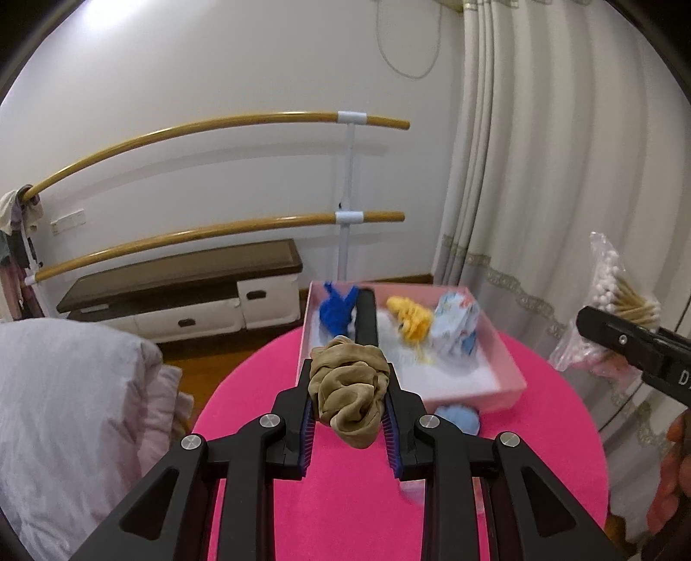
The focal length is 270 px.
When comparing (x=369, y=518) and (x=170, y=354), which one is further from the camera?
(x=170, y=354)

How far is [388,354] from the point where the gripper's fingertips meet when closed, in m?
0.29

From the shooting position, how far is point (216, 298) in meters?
1.23

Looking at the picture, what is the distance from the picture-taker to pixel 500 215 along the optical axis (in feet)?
3.98

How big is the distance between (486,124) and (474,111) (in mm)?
164

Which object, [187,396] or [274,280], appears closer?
[187,396]

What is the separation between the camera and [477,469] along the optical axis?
66 mm

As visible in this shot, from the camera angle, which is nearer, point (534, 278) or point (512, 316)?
point (534, 278)

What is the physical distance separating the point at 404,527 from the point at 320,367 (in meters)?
0.23

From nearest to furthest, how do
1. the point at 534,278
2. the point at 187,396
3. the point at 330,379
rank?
the point at 330,379
the point at 187,396
the point at 534,278

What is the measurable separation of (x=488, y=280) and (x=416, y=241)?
0.67 m

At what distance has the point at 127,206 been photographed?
42.48 inches

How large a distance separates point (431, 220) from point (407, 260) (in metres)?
0.34

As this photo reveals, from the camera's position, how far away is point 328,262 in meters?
1.73

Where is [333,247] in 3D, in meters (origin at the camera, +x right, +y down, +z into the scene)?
(-0.082, -0.343, 1.675)

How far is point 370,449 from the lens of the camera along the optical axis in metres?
0.29

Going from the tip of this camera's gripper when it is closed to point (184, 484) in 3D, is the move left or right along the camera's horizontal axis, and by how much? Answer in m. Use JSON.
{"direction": "left", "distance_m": 0.043}

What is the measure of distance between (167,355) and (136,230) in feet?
2.47

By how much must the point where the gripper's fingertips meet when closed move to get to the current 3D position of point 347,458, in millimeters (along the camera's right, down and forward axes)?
(1, 145, 144)

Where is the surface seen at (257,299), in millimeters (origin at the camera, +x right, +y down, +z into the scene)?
(-446, -11, 1309)

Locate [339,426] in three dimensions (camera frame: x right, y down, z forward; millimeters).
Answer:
(-2, 46, 93)

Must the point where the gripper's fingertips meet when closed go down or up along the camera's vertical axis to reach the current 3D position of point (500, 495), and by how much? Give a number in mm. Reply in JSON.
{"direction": "down", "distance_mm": 20}

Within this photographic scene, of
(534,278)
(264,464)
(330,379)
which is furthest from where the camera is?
(534,278)

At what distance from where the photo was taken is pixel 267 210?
1.41m

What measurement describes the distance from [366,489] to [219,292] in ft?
4.03

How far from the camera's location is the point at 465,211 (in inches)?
55.10

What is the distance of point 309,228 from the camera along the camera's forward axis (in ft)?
5.11
